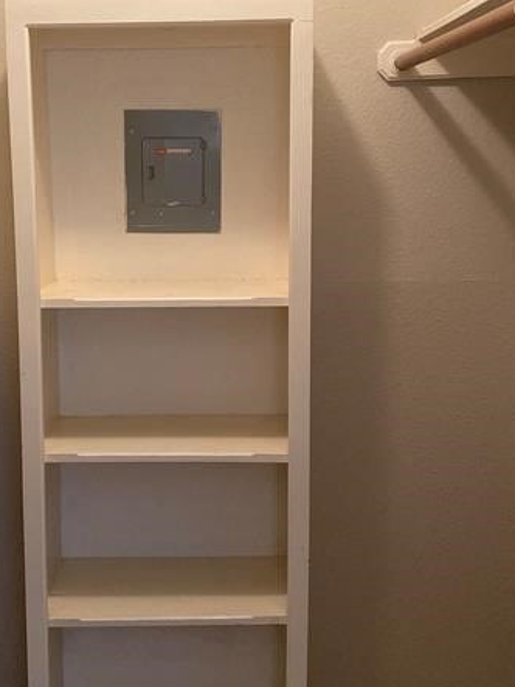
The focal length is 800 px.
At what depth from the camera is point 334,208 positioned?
186 centimetres

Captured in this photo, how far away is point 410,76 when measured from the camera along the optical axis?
1.80 meters

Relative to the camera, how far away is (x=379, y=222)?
1876mm

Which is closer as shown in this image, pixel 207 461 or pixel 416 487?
pixel 207 461

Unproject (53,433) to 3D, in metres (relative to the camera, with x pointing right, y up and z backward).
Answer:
(-0.46, -0.20, -1.77)

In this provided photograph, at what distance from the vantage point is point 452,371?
1.95 metres

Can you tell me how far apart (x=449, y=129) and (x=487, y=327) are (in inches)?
18.7

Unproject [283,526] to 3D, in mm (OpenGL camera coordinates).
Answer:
(60, -442, -1978)

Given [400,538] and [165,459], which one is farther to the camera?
[400,538]

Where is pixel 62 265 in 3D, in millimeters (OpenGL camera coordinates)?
(-461, 184, -1852)

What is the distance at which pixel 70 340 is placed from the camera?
1867 millimetres

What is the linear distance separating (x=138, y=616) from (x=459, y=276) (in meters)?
1.06

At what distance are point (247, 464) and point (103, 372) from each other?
1.34ft

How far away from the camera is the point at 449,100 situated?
1.83 metres

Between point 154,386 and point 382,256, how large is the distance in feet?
2.04

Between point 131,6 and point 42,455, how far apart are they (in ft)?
3.03

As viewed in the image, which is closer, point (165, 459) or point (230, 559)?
point (165, 459)

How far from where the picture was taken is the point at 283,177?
1.84 m

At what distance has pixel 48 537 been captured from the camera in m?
1.80

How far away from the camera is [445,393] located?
196 centimetres

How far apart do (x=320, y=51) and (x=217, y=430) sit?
0.89m
